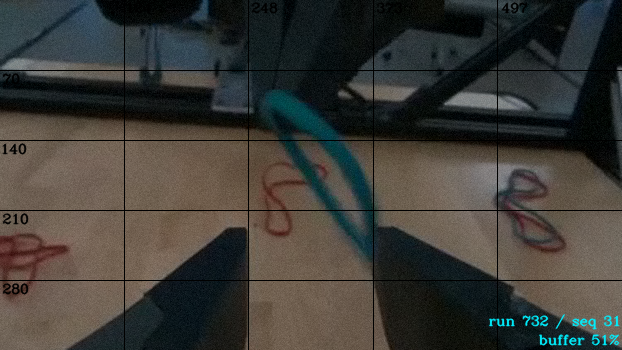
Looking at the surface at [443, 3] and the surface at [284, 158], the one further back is the surface at [284, 158].
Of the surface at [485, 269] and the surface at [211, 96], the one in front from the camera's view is the surface at [485, 269].
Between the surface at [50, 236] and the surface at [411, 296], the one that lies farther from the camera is the surface at [50, 236].
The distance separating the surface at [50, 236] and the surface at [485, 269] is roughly 34.4 centimetres.
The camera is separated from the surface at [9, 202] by 43.3 centimetres.
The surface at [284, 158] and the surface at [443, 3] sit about 40.3 centimetres from each other.
